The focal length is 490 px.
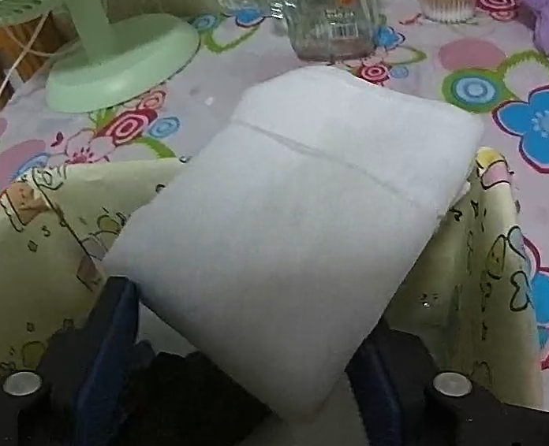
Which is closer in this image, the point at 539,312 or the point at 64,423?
the point at 64,423

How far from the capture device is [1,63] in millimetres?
615

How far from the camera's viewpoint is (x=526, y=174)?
0.26 metres

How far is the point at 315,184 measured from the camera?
0.370ft

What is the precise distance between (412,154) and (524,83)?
267mm

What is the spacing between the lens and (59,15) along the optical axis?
0.55 m

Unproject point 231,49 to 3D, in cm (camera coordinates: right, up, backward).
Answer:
(-4.0, 16.4, -43.9)

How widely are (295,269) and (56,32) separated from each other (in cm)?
58.9

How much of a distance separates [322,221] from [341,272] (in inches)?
0.50

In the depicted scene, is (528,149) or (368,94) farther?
(528,149)

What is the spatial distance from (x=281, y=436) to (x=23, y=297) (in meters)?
0.12

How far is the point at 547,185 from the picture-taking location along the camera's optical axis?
25.0 cm

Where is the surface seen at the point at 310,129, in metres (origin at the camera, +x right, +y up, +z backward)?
(0.009, 0.024, -0.122)

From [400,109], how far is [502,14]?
35.7cm

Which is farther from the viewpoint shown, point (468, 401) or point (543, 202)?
point (543, 202)

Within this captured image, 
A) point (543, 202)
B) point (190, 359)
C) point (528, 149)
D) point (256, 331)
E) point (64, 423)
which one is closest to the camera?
point (64, 423)

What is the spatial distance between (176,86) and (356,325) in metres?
0.36

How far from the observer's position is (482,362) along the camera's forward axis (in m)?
0.12

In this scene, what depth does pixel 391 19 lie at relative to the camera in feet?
1.38

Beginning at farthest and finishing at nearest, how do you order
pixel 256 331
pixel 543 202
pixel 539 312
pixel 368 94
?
pixel 543 202, pixel 539 312, pixel 368 94, pixel 256 331

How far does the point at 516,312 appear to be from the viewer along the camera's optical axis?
0.11 m

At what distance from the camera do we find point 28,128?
0.42 m

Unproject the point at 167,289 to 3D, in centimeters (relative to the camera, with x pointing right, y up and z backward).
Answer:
(-2.5, -1.6, -11.2)
